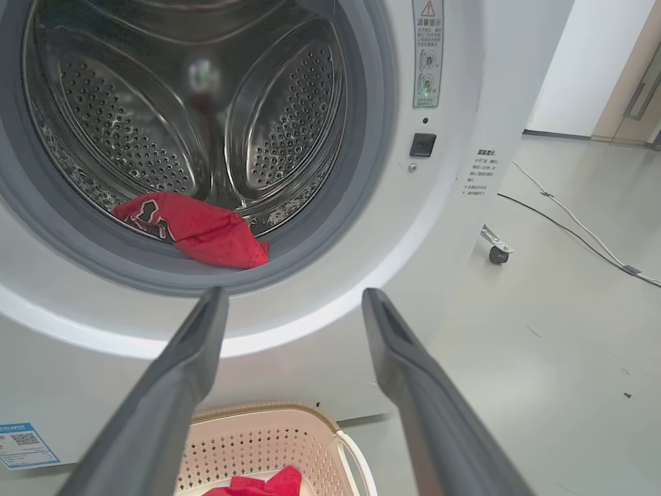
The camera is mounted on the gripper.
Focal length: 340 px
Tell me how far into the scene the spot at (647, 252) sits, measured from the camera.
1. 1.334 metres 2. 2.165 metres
1.
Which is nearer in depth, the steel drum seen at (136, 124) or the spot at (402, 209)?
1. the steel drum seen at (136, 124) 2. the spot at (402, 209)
2.
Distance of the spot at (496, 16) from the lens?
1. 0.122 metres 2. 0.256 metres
2.
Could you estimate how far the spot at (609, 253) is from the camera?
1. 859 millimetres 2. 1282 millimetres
2.
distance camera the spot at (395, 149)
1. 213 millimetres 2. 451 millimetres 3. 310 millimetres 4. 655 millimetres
3.
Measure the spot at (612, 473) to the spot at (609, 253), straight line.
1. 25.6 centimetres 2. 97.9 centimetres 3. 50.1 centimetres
2.
